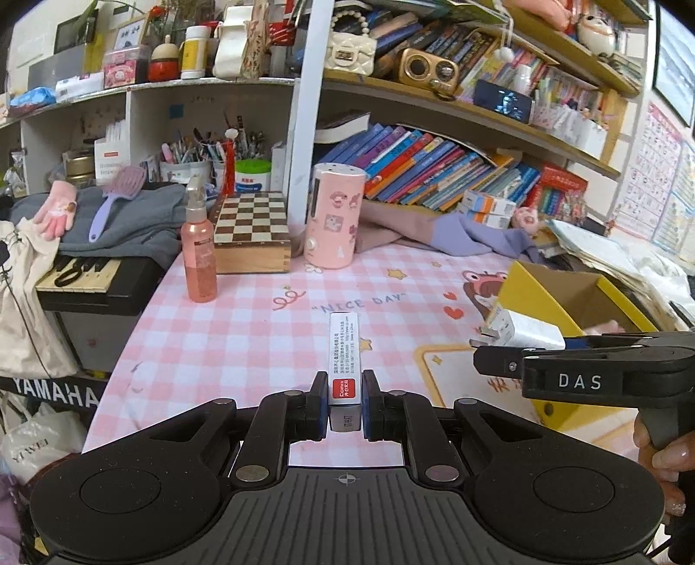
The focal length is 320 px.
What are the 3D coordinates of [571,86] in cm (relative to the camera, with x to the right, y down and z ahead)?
(64.7, -62.2, 62.1)

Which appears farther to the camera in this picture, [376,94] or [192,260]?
[376,94]

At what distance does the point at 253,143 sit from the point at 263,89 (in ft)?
0.554

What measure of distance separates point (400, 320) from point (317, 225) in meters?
0.197

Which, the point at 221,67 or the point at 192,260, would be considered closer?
the point at 192,260

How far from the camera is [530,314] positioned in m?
0.380

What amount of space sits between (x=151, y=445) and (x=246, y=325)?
349 millimetres

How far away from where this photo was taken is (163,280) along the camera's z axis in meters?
0.446

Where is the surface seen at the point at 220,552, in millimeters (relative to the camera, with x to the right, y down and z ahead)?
(-21, 41, 37)

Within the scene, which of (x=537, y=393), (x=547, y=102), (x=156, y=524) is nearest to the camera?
(x=156, y=524)

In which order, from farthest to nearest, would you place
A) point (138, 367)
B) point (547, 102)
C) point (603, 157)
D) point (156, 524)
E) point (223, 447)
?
1. point (603, 157)
2. point (547, 102)
3. point (138, 367)
4. point (223, 447)
5. point (156, 524)

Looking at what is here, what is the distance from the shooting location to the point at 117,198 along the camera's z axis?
0.484 meters

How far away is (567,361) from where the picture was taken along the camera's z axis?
11.1 cm

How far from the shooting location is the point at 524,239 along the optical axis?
75.0 centimetres

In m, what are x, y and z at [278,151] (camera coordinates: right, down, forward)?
(-0.158, -0.331, 0.654)

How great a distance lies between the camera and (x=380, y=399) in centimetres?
10.2

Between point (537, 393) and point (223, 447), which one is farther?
point (537, 393)

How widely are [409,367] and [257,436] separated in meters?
0.331

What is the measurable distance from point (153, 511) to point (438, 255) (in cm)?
68.0

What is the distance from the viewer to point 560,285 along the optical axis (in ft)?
1.504

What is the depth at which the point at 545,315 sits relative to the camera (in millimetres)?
352

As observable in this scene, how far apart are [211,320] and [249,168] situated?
17.41 inches

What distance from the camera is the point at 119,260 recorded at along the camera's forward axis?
43.4 centimetres
